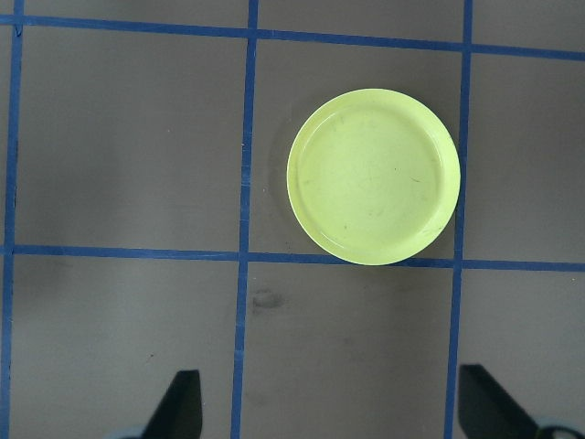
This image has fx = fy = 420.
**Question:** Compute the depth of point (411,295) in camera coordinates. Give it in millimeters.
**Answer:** around 467 millimeters

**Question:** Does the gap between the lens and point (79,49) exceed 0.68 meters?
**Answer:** no

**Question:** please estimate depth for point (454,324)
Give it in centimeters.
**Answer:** around 47.2 centimeters

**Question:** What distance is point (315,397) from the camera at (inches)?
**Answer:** around 18.3 inches

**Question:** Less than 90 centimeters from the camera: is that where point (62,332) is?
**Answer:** yes

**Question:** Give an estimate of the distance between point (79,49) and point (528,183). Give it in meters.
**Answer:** around 0.504 meters

